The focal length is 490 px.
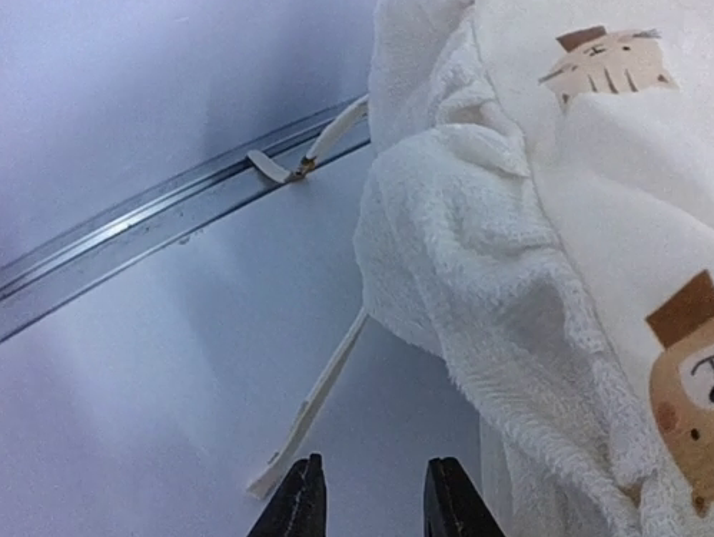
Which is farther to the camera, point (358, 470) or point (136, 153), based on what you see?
point (136, 153)

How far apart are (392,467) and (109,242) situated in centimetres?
18.6

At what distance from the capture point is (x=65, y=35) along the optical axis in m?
0.175

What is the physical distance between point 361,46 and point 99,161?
0.195 metres

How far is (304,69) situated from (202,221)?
12.2 centimetres

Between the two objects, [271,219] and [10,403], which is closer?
[10,403]

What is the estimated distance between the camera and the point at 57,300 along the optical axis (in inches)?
8.42

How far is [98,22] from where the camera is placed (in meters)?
0.182

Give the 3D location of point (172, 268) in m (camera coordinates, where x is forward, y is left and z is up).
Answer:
(0.236, 0.094, -0.001)

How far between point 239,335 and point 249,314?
1.2 cm

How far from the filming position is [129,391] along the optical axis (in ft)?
0.648

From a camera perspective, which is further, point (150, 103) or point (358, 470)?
point (150, 103)

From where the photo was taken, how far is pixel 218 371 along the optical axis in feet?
0.693

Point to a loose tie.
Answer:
(312, 404)

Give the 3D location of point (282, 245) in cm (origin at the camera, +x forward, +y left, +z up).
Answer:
(25.6, 3.9, 1.2)

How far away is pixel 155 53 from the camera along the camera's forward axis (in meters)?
0.217

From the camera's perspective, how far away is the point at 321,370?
8.75 inches

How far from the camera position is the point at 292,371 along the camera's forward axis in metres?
0.218
